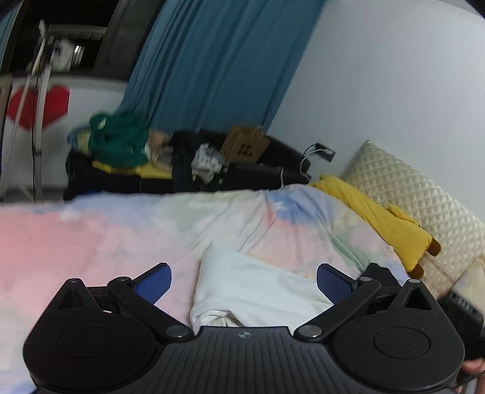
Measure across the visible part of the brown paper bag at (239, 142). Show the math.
Real size ≈ 34.6 cm
Endpoints: (227, 133), (260, 157)
Size in the image = √((260 − 227)² + (157 − 133)²) = 41 px
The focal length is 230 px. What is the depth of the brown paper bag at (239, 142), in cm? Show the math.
Depth = focal length × real size / size in the image = 230 × 34.6 / 41 = 194.1 cm
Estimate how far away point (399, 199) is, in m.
1.172
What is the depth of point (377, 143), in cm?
136.1
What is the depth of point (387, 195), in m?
1.231
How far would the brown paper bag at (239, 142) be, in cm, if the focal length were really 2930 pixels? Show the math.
Depth = focal length × real size / size in the image = 2930 × 34.6 / 41 = 2472.6 cm
